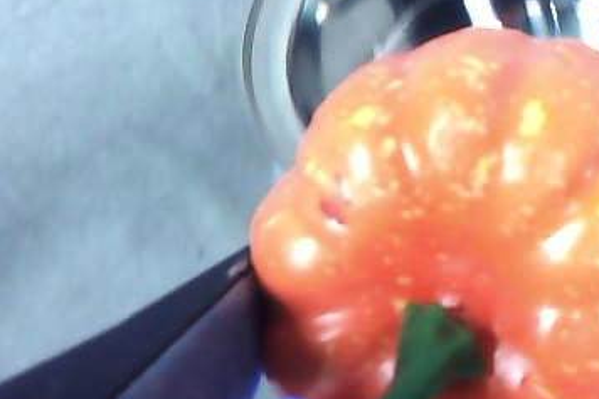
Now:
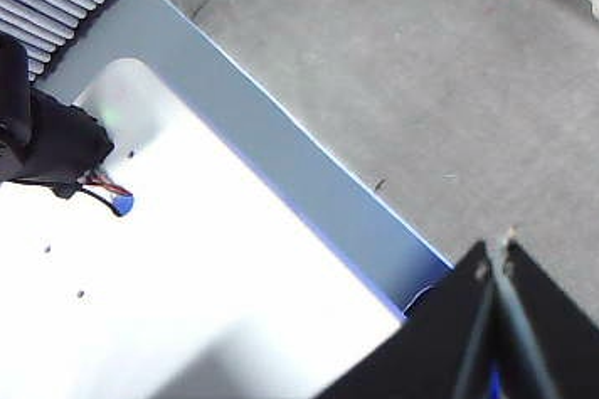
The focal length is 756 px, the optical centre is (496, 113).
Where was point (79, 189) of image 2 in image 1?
out of view
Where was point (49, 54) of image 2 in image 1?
out of view
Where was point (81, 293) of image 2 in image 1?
out of view
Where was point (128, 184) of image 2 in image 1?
out of view
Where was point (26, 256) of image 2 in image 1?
out of view
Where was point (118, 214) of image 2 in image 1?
out of view
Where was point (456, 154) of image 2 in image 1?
out of view
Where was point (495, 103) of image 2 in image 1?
out of view
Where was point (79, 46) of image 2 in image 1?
out of view
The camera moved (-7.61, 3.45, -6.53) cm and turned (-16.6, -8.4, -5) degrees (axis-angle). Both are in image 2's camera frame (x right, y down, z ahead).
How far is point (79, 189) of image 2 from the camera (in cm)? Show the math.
Same point in image 1: out of view, so can't triangulate
Depth by eye ≈ 56.2 cm
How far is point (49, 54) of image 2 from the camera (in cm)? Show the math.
Same point in image 1: out of view, so can't triangulate
Depth by eye ≈ 168.1 cm
